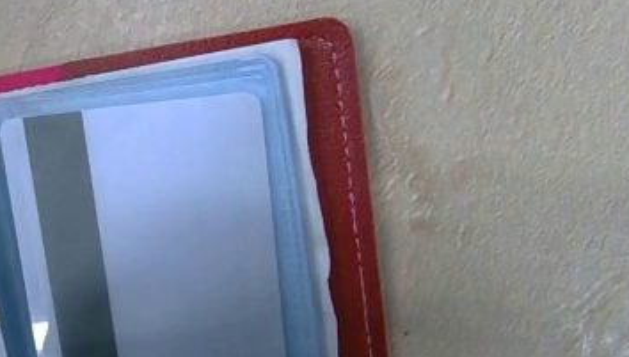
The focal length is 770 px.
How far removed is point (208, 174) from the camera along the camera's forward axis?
0.149 meters

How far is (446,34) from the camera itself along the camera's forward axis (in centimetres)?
14.9

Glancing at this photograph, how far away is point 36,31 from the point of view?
0.159 metres

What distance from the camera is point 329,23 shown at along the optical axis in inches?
5.85

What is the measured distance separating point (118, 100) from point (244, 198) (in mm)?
31

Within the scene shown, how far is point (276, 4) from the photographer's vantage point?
15.2 cm

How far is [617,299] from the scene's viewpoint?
154 millimetres

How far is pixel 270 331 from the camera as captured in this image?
0.502 ft

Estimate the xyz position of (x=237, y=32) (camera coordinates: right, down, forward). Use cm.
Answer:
(-1.5, -2.8, 15.2)

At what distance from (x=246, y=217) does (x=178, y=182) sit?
1.5 cm

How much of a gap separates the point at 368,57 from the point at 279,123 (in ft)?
0.070

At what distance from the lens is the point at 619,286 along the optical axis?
15.4 cm

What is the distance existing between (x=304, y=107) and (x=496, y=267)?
0.158 feet

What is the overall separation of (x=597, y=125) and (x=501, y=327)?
0.136 ft

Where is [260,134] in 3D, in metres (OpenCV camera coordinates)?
(-0.011, -0.008, 0.146)

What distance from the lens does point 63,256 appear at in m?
0.155

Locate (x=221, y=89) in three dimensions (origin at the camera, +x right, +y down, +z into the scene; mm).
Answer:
(-18, -17, 145)

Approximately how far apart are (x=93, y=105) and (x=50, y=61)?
2.0cm
